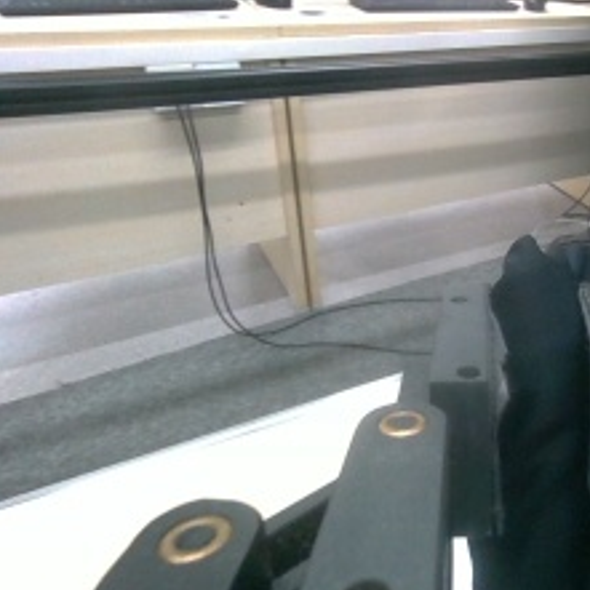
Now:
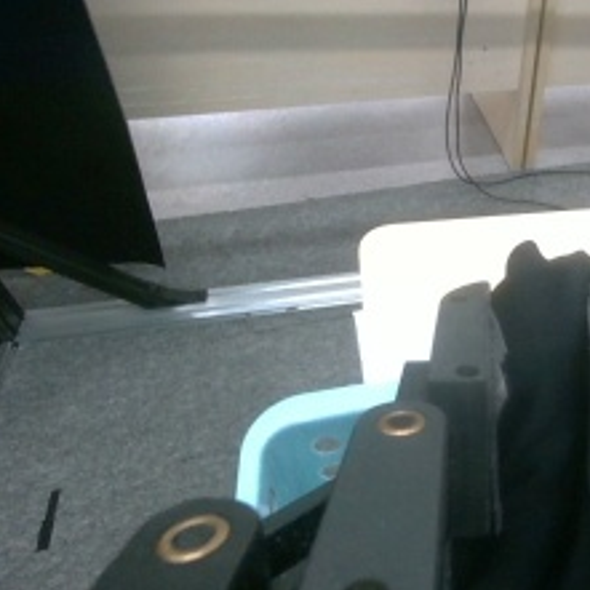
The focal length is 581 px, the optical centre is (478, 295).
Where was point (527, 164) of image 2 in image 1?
[314, 303]
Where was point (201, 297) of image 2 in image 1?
out of view
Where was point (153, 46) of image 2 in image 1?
out of view
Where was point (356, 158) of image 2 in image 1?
[123, 327]
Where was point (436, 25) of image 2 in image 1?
[180, 189]
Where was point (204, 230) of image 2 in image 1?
out of view
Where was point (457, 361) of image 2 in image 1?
on the gripper
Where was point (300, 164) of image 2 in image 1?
[53, 345]
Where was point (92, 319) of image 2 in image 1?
out of view
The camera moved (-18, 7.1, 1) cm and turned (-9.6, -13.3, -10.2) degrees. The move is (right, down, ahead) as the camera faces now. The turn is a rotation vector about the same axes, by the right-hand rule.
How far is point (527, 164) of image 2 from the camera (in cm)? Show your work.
Same point in image 1: (314, 303)
Lens distortion: small
Without the rotation = (314, 303) rotated by (9.6, 13.3, 10.2) degrees = (461, 190)
Parallax in x = 461 - 527 = -66 px
Pixels from centre = 461 - 478 = -17 px
Depth = (focal length · move right - pixels from centre · move ahead) / parallax = (581 · (-18) - (-17) · 1) / (-66) = (-10458 - (-17)) / (-66) = -10441 / (-66) = 158.2 cm
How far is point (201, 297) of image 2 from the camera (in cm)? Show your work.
Same point in image 1: out of view, so can't triangulate
Depth ≈ 116.5 cm
